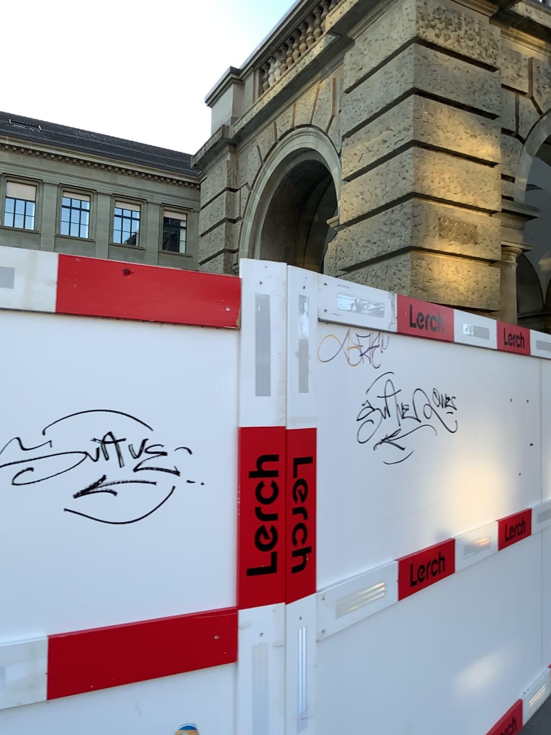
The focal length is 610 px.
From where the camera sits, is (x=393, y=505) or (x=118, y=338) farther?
(x=393, y=505)

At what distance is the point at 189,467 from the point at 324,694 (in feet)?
2.90

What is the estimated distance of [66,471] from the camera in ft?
5.00

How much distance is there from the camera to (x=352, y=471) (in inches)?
82.0

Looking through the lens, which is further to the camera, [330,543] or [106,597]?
[330,543]

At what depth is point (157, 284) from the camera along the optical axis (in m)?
1.63

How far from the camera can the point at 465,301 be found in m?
2.76

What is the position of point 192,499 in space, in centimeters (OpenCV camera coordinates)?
(-23, 39, 169)

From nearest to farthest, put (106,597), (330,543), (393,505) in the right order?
(106,597)
(330,543)
(393,505)

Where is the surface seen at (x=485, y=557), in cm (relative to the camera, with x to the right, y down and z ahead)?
(101, 94, 292)

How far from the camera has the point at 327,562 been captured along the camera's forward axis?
6.53 feet

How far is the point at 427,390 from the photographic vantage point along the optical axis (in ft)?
8.21

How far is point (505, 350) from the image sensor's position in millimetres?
3033

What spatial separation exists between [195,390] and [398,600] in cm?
120

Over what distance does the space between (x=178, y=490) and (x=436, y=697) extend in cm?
160

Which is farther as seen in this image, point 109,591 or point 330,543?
point 330,543

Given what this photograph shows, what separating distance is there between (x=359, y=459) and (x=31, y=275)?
1.21 meters

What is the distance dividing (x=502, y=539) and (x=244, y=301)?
2.03 meters

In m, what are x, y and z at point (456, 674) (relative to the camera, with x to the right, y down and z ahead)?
(0.79, 1.36, 2.64)

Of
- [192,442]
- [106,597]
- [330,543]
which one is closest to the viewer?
[106,597]

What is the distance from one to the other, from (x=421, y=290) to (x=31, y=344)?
67.7 inches

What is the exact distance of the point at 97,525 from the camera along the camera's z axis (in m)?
1.55

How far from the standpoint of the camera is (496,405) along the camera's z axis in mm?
3039
